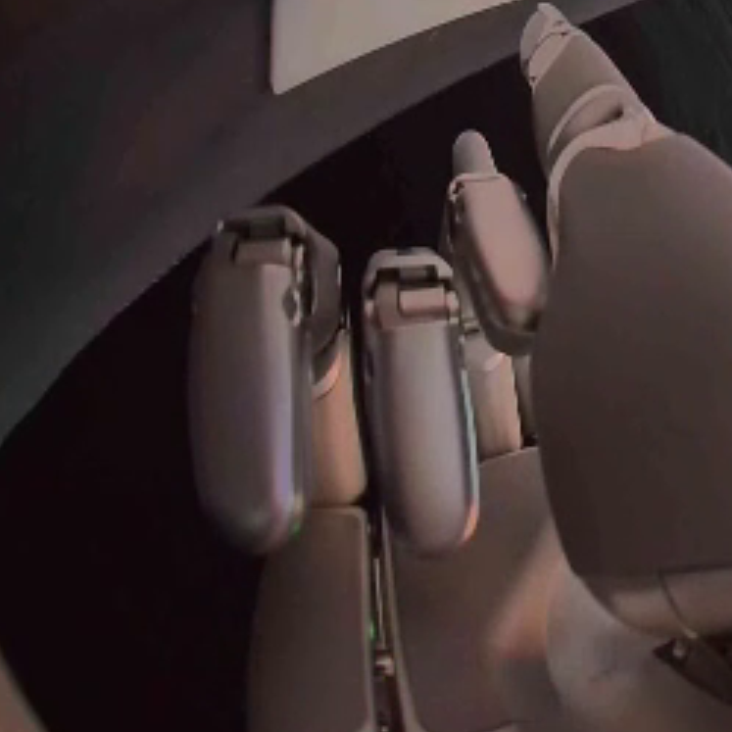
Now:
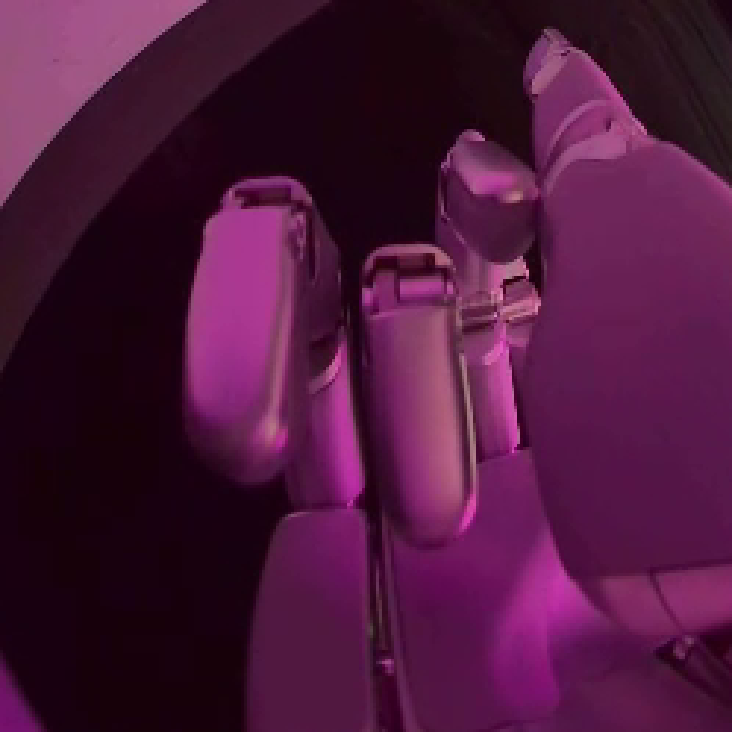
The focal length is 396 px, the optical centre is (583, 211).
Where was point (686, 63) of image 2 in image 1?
out of view
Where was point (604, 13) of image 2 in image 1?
[715, 101]
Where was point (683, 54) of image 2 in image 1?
out of view
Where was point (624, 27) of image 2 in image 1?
out of view
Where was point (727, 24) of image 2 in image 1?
out of view
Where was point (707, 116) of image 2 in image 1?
out of view
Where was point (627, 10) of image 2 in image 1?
out of view
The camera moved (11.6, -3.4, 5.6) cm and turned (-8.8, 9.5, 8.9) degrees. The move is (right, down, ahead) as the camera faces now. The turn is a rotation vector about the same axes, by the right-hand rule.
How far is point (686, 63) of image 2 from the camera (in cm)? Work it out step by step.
Same point in image 1: out of view, so can't triangulate
Depth by eye ≈ 179.3 cm
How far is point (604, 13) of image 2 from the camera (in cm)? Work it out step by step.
Same point in image 1: (715, 101)
Lens distortion: too large to triangulate
Depth by eye ≈ 136.8 cm
